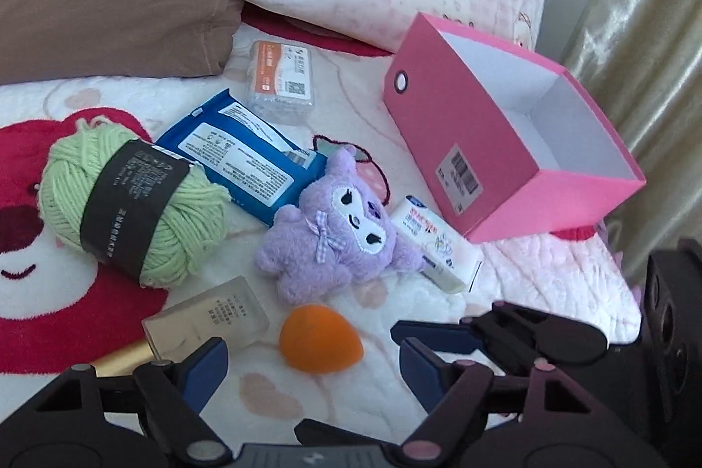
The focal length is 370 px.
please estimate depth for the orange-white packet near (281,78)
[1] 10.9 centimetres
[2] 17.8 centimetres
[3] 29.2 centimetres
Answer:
3
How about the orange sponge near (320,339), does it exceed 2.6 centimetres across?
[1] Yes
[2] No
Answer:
1
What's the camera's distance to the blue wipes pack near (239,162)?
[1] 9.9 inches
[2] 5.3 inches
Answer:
1
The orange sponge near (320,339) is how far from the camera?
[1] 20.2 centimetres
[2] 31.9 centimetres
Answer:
1
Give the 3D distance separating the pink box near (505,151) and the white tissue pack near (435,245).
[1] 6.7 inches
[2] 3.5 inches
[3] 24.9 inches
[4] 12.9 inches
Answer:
2
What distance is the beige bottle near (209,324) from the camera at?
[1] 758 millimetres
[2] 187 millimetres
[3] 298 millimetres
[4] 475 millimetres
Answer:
2
